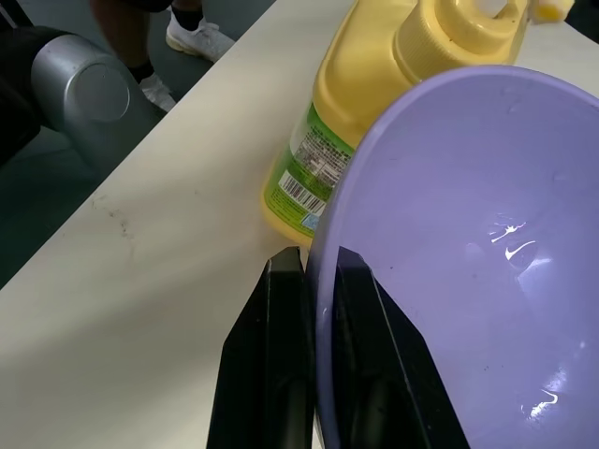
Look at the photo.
closer one? the spot at pixel (342, 64) / the spot at pixel (54, 112)
Answer in a sentence. Comparing the spot at pixel (342, 64) with the spot at pixel (54, 112), the nearer to the camera is the spot at pixel (342, 64).
How far off is the bottle seen at (373, 84) from whoever took this picture? Answer in a sentence. The distance between the lens and the bottle seen at (373, 84) is 135 mm.
What's the length of the vector from the bottle seen at (373, 84) to the spot at pixel (153, 254)? Answer in a sentence. Going straight from the bottle seen at (373, 84) to the spot at pixel (153, 254) covers 177 mm.
How far is the spot at pixel (384, 29) from me, looking through this camera? Answer in a sentence. The distance between the lens and the spot at pixel (384, 29) is 134 mm.
